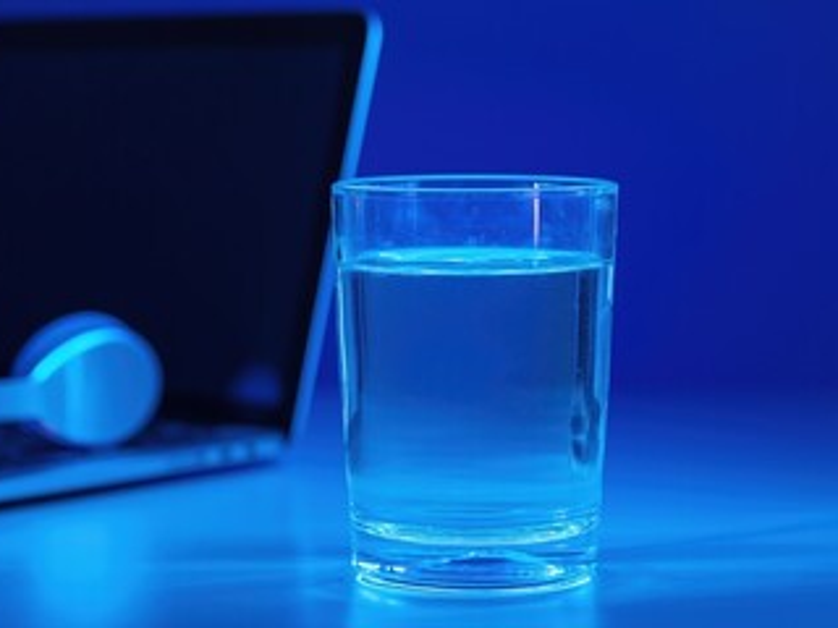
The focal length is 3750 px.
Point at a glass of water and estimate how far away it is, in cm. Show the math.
Position in the image: (475, 375)
Endpoints: (475, 176), (475, 590)
Size in pixels = 590 - 176 = 414 px
Physical size: about 11.7 cm
Distance = focal length * physical size / size in pixels = 3750 * 11.7 / 414 = 106.0 cm
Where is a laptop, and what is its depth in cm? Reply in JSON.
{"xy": [58, 234], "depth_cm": 143.8}
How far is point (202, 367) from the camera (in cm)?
135.9
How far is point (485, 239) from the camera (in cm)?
106.0
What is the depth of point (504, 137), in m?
1.511
